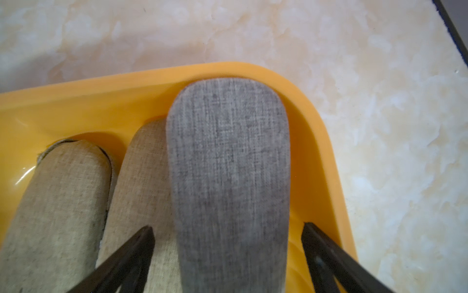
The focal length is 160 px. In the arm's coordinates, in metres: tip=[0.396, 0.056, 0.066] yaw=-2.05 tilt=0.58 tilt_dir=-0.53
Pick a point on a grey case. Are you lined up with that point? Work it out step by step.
Grey case: at (228, 165)
Going straight down, the gripper lands at: (230, 236)
Gap right in the picture ≈ -0.002 m
Gap up in the picture ≈ 0.038 m
Picture right, in the arm's axes = (cos(yaw), sin(yaw)) = (cos(-2.05), sin(-2.05)) = (-0.461, -0.887)
Picture up, in the arm's axes = (-sin(yaw), cos(yaw)) = (0.887, -0.461)
Move = gap right · picture right + gap up · picture up = -0.002 · (-0.461, -0.887) + 0.038 · (0.887, -0.461) = (0.035, -0.016) m
Goal = tip + move = (0.396, 0.056) + (0.035, -0.016) = (0.431, 0.040) m
Distance to move = √(0.035² + (-0.016)²) = 0.038 m
Lined up (within 0.02 m)? 0.038 ≥ 0.02, so no
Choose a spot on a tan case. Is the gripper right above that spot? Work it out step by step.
Tan case: at (141, 190)
Going straight down, the gripper lands at: (230, 236)
Gap right in the picture ≈ -0.058 m
Gap up in the picture ≈ 0.022 m
Picture right, in the arm's axes = (cos(yaw), sin(yaw)) = (cos(-2.05), sin(-2.05)) = (-0.461, -0.887)
Picture up, in the arm's axes = (-sin(yaw), cos(yaw)) = (0.887, -0.461)
Move = gap right · picture right + gap up · picture up = -0.058 · (-0.461, -0.887) + 0.022 · (0.887, -0.461) = (0.046, 0.041) m
Goal = tip + move = (0.396, 0.056) + (0.046, 0.041) = (0.442, 0.097) m
Distance to move = √(0.046² + 0.041²) = 0.062 m
Lined up (within 0.02 m)? 0.062 ≥ 0.02, so no
